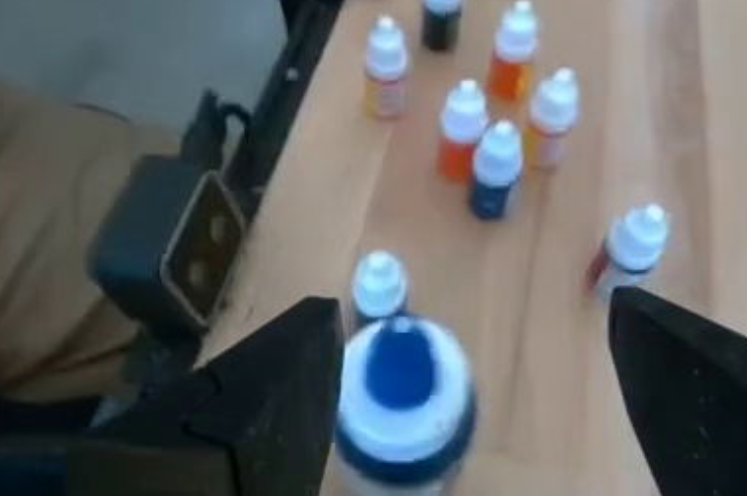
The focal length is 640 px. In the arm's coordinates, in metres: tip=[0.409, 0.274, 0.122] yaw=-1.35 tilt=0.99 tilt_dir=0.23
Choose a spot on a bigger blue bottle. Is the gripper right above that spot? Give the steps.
Bigger blue bottle: pixel (399, 396)
Going straight down, the gripper lands at: (457, 477)
Gap right in the picture ~ -0.015 m
Gap up in the picture ~ -0.006 m, ignoring height (the point only appears above the landing spot because of the viewpoint)
Picture right, in the arm's axes = (cos(yaw), sin(yaw)) = (cos(-1.35), sin(-1.35)) = (0.219, -0.976)
Picture up, in the arm's axes = (-sin(yaw), cos(yaw)) = (0.976, 0.219)
Move = gap right * picture right + gap up * picture up = -0.015 * (0.219, -0.976) + (-0.006) * (0.976, 0.219) = (-0.009, 0.013) m
Target = tip + move = (0.409, 0.274) + (-0.009, 0.013) = (0.400, 0.287) m
Length of the move = sqrt((-0.009)**2 + 0.013**2) = 0.016 m
Lined up (within 0.02 m)? 0.016 < 0.02, so yes
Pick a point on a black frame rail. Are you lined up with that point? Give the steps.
Black frame rail: pixel (316, 22)
Going straight down, the gripper lands at: (457, 477)
Gap right in the picture ~ -0.064 m
Gap up in the picture ~ 0.217 m
Picture right, in the arm's axes = (cos(yaw), sin(yaw)) = (cos(-1.35), sin(-1.35)) = (0.219, -0.976)
Picture up, in the arm's axes = (-sin(yaw), cos(yaw)) = (0.976, 0.219)
Move = gap right * picture right + gap up * picture up = -0.064 * (0.219, -0.976) + 0.217 * (0.976, 0.219) = (0.198, 0.110) m
Target = tip + move = (0.409, 0.274) + (0.198, 0.110) = (0.607, 0.384) m
Length of the move = sqrt(0.198**2 + 0.110**2) = 0.227 m
Lined up (within 0.02 m)? 0.227 >= 0.02, so no
